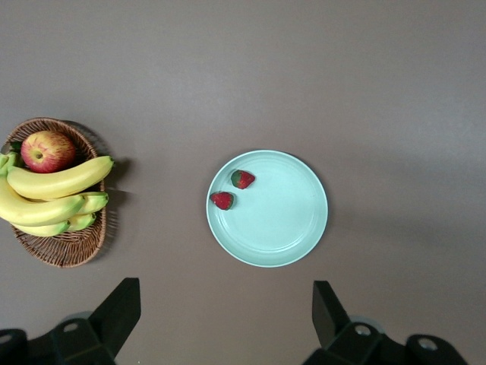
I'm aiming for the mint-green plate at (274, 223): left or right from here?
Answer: Right
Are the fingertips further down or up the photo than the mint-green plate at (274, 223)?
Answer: Down
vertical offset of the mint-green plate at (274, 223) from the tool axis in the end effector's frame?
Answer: Down 3.3 cm
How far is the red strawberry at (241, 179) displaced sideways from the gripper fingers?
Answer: Right 0.4 cm
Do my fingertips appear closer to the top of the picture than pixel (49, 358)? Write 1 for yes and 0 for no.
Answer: 1
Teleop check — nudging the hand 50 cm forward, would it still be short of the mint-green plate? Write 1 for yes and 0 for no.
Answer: 0
